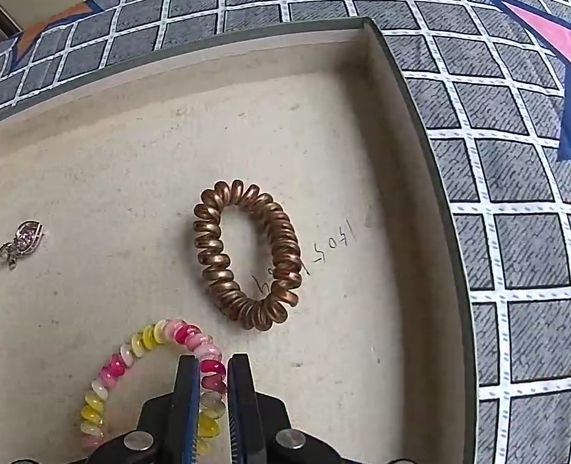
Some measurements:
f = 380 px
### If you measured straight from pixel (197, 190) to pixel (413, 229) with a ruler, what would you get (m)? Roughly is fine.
The distance from pixel (197, 190) to pixel (413, 229) is 0.10 meters.

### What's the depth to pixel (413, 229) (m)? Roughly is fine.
Along the camera's viewing axis, pixel (413, 229) is 0.15 meters out.

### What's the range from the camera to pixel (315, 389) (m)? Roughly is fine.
The camera is separated from pixel (315, 389) by 0.13 meters.

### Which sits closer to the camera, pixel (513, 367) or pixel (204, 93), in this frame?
Looking at pixel (513, 367) and pixel (204, 93), the camera sits closer to pixel (513, 367).

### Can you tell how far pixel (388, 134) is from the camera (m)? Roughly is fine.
From the lens, pixel (388, 134) is about 0.17 meters away.

